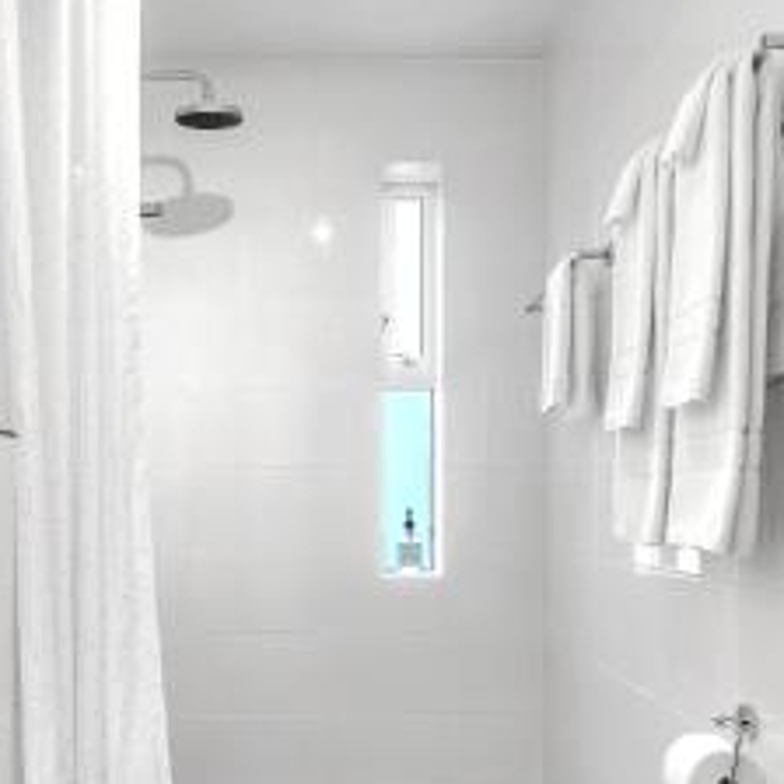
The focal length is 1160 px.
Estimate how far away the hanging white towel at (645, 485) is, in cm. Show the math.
Opposite edges: (650, 408), (641, 546)
Actual size ≈ 24.9 cm
Apparent size = sqrt((650 - 641)^2 + (546 - 408)^2) = 138 px
Distance = focal length * actual size / apparent size = 1160 * 24.9 / 138 = 209.3 cm
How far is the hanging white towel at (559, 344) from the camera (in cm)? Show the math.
Opposite edges: (558, 260), (556, 412)
Actual size ≈ 33.1 cm
Apparent size = sqrt((558 - 556)^2 + (412 - 260)^2) = 152 px
Distance = focal length * actual size / apparent size = 1160 * 33.1 / 152 = 252.6 cm
